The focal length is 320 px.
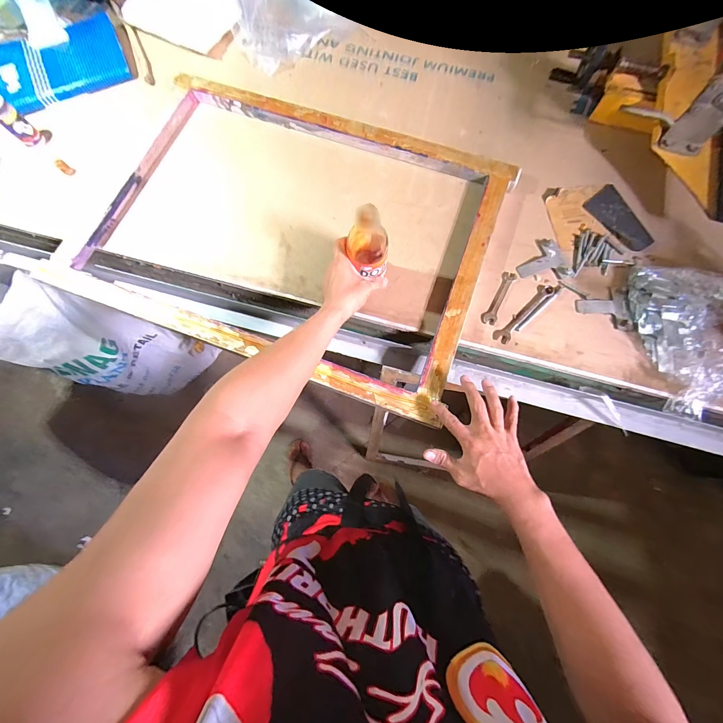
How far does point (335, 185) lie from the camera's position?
642mm

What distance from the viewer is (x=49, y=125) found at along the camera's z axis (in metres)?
0.696

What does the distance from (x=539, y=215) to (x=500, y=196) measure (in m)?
0.090

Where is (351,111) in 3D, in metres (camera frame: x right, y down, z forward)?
(-0.023, -0.556, 0.713)

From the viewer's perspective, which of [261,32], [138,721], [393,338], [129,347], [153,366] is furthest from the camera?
[153,366]

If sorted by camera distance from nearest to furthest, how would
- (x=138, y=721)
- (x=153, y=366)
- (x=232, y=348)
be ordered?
1. (x=138, y=721)
2. (x=232, y=348)
3. (x=153, y=366)

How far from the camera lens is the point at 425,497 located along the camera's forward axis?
1321mm

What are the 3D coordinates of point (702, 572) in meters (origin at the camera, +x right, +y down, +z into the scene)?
(1.381, 0.856, 1.301)

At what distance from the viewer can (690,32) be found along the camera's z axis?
24.68 inches

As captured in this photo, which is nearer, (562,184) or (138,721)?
(138,721)

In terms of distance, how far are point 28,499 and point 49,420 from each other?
1.083 feet

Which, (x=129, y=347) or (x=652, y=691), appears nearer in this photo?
(x=652, y=691)

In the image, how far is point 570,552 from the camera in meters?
0.370

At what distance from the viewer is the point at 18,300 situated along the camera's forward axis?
684 millimetres

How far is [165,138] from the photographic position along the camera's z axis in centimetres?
66.0

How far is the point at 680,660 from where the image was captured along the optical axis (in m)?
1.351

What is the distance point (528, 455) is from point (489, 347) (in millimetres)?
591

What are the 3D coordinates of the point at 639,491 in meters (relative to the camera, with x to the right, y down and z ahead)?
(1.251, 0.586, 1.442)

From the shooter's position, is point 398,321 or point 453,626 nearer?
point 453,626

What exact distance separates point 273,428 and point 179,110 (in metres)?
0.733

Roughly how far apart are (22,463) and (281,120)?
5.892 ft

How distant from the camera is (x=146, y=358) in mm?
1131

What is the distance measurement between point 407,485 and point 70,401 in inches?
61.29
